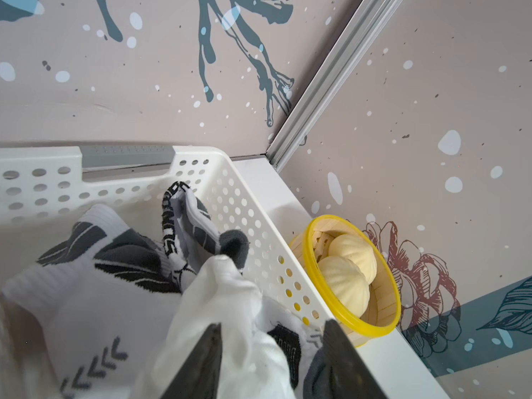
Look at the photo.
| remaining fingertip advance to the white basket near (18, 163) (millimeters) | 96 |
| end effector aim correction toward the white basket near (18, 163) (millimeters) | 176 left; 31 up |
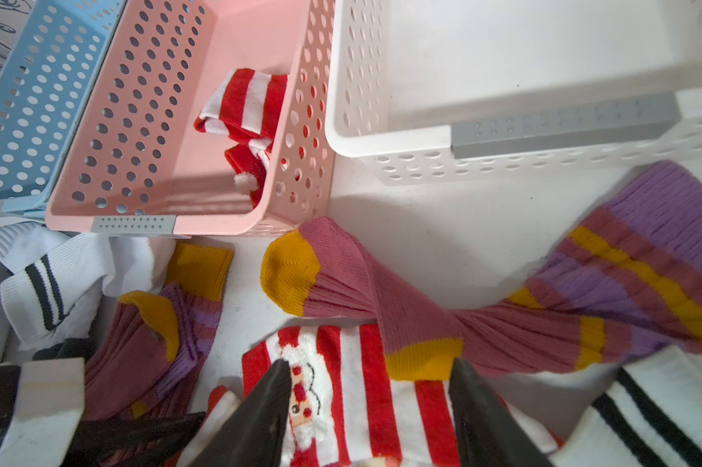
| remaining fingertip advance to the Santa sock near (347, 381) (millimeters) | 50 |
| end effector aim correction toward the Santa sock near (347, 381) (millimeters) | 13 left; 77 down |
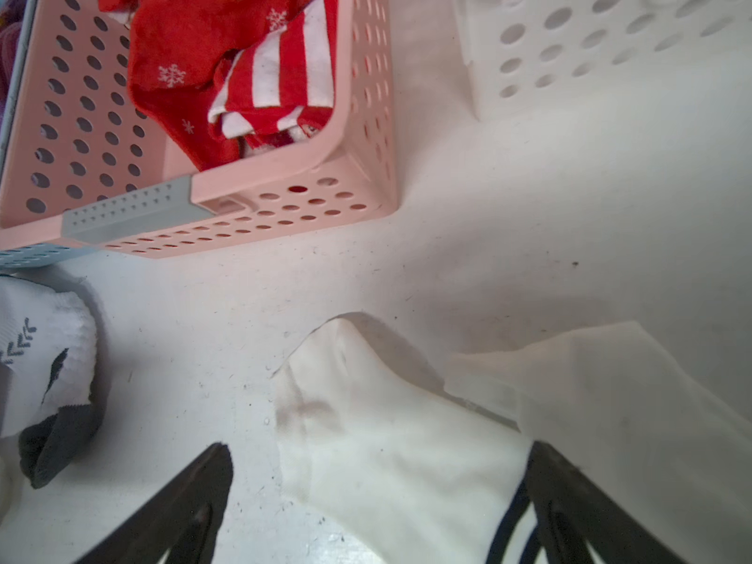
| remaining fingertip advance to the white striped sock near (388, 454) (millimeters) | 43 |
